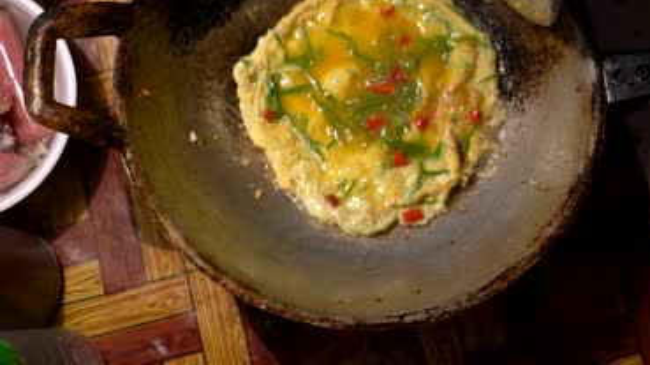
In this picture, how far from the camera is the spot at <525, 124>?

971 mm.

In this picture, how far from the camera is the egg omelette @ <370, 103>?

982 mm.

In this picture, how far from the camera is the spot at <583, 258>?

1012 mm.

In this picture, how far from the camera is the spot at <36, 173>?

988 mm.

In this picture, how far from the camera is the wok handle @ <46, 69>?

854 mm.

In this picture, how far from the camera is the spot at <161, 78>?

936 mm.

